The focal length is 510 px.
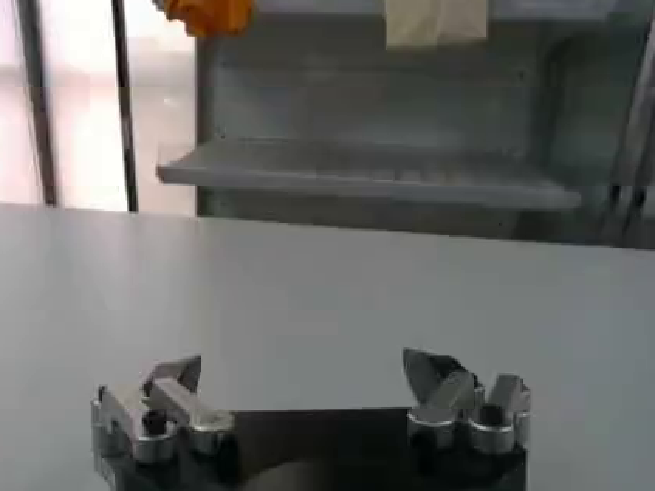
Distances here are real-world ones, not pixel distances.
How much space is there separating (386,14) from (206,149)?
569mm

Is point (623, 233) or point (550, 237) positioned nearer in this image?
point (623, 233)

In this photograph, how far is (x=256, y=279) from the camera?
0.44 metres

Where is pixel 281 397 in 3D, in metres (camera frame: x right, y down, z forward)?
(-0.026, 0.085, 0.286)

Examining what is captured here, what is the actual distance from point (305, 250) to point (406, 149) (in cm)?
94.4

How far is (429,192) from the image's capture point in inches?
43.43

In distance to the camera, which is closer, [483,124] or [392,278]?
[392,278]

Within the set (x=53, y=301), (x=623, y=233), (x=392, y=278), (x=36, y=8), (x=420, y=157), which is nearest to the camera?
(x=53, y=301)

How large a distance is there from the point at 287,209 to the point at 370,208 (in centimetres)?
24.0

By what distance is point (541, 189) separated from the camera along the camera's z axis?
3.620 feet

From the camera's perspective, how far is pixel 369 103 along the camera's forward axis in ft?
4.61

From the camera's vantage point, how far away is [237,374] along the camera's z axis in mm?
304

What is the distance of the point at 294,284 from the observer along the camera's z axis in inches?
17.08

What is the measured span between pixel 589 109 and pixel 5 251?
132.2 cm

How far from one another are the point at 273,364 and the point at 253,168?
2.918ft

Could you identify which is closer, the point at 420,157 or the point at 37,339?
the point at 37,339

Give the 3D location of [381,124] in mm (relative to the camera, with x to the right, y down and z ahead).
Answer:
(145, -329, 1423)

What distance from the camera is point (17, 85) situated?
69.55 inches

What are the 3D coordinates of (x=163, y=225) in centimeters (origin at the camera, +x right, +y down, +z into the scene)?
(-18.4, -2.2, 56.4)

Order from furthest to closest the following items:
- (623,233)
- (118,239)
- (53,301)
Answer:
1. (623,233)
2. (118,239)
3. (53,301)

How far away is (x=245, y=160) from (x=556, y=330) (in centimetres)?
95.4

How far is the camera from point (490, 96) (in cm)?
137.5

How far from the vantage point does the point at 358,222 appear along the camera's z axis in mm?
1482
